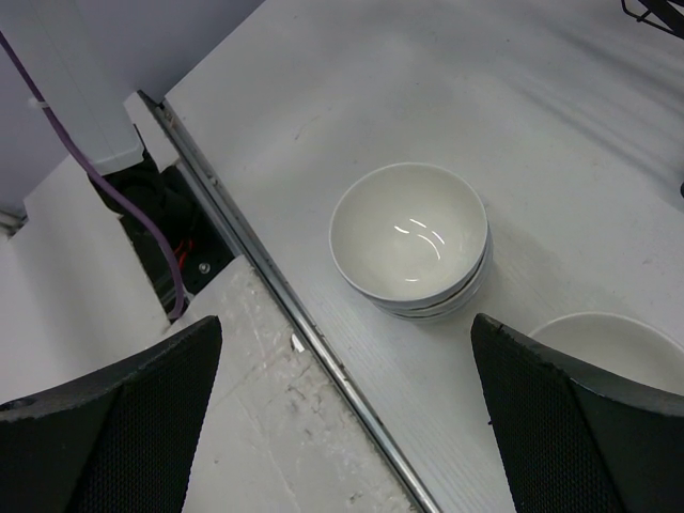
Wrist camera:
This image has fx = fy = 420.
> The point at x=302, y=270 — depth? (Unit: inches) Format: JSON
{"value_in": 18.4}
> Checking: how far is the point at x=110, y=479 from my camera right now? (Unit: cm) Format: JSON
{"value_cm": 7.9}
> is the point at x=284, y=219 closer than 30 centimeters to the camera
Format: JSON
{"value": false}
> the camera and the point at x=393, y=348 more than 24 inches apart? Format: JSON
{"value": false}
